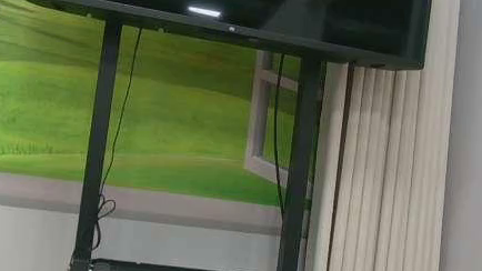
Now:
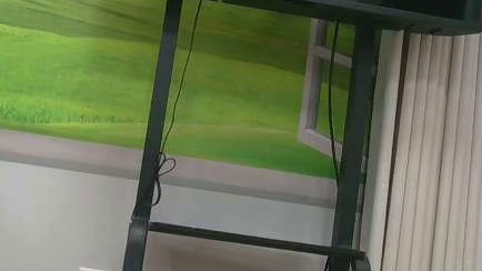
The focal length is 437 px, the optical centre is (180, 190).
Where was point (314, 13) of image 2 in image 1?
[259, 46]
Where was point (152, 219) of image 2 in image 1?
[95, 257]
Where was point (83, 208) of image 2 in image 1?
[21, 245]
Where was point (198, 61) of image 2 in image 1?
[139, 87]
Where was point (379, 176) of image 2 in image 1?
[322, 207]
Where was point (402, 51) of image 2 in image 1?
[347, 80]
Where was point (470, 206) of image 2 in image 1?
[408, 235]
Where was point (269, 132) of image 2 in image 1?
[214, 160]
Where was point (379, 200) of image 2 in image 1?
[322, 232]
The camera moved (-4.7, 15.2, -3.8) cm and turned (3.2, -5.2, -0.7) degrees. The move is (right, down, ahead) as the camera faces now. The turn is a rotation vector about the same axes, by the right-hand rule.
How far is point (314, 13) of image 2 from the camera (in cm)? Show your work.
Same point in image 1: (259, 46)
Lens distortion: small
Without the rotation = (259, 46) rotated by (-3.2, 5.2, 0.7) degrees = (301, 71)
Shift in y = 71 - 13 = 58 px
Pixels from centre = 71 - 190 = -119 px
Depth = (focal length * move down - pixels from centre * move ahead) / shift = (437 * 15.2 - (-119) * (-3.8)) / 58 = (6642.4 - 452.2) / 58 = 6190.2 / 58 = 106.7 cm
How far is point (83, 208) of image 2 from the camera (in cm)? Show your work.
Same point in image 1: (21, 245)
Lens distortion: small
Without the rotation = (21, 245) rotated by (-3.2, 5.2, 0.7) degrees = (63, 266)
Shift in y = 266 - 208 = 58 px
Pixels from centre = 266 - 190 = 76 px
Depth = (focal length * move down - pixels from centre * move ahead) / shift = (437 * 15.2 - 76 * (-3.8)) / 58 = (6642.4 - (-288.8)) / 58 = 6931.2 / 58 = 119.5 cm
